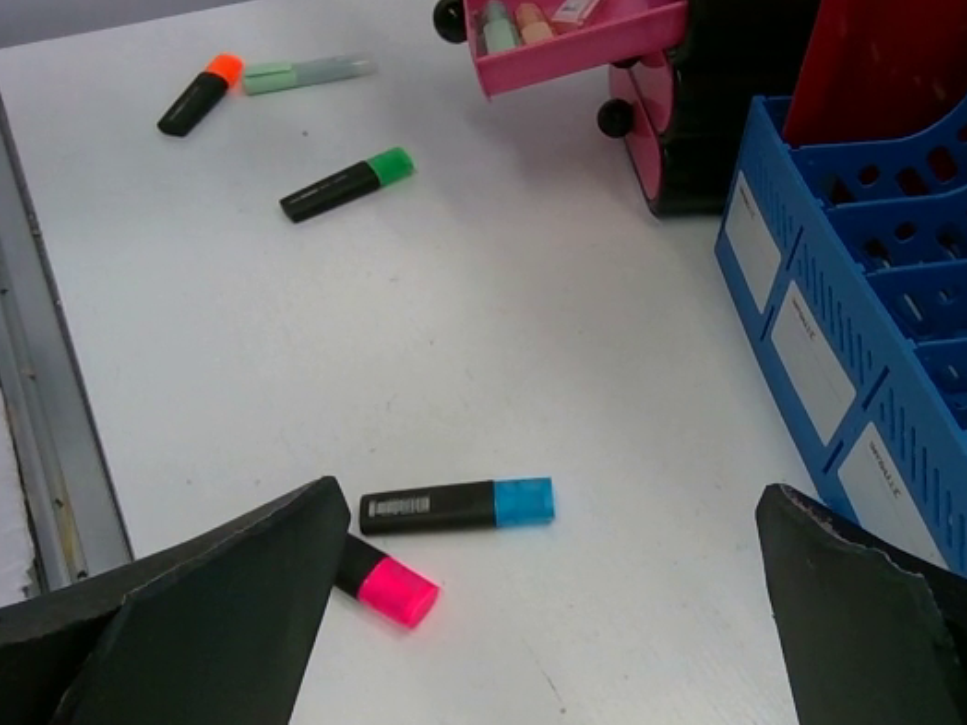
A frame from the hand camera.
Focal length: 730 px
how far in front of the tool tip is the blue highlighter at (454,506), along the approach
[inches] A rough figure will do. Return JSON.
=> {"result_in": 5}
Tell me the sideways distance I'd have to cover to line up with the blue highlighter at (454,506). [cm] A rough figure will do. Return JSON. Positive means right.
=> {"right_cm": -6}
